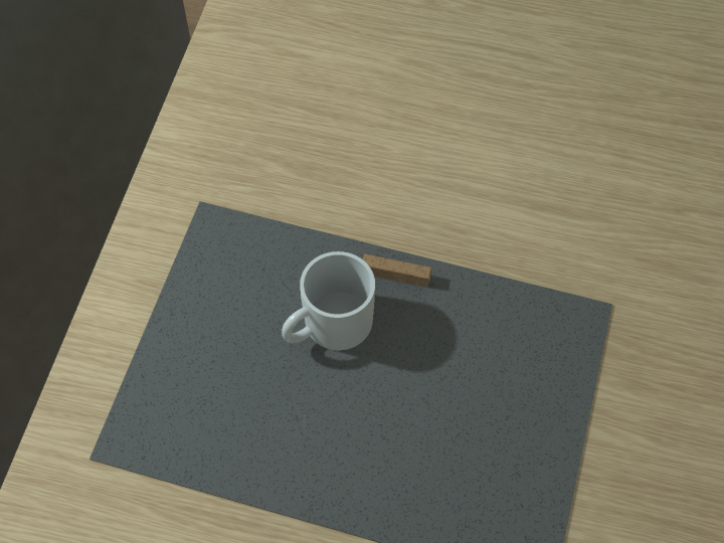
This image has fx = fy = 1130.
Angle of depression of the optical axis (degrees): 61
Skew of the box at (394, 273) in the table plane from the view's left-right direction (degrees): 13
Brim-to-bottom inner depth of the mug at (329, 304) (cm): 7
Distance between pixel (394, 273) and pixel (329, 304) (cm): 7
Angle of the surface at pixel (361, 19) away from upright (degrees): 90
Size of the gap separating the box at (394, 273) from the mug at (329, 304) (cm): 2
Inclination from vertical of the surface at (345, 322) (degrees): 0
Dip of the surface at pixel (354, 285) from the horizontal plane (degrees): 88
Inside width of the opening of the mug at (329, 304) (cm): 7
